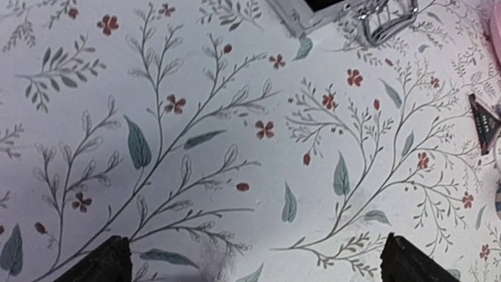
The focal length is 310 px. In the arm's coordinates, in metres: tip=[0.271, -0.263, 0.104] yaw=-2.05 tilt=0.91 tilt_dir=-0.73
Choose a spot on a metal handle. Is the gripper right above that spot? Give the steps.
Metal handle: at (388, 29)
Going straight down, the gripper lands at: (212, 245)
Error right in the picture: about 0.154 m
Error up in the picture: about 0.181 m
Picture right, in the arm's axes = (cos(yaw), sin(yaw)) = (cos(-2.05), sin(-2.05)) = (-0.461, -0.887)
Picture up, in the arm's axes = (-sin(yaw), cos(yaw)) = (0.887, -0.461)
Move = error right * picture right + error up * picture up = 0.154 * (-0.461, -0.887) + 0.181 * (0.887, -0.461) = (0.090, -0.220) m
Target = tip + move = (0.271, -0.263) + (0.090, -0.220) = (0.361, -0.483) m
Distance to move = sqrt(0.090^2 + (-0.220)^2) = 0.238 m
Lined up (within 0.02 m)? 0.238 >= 0.02, so no
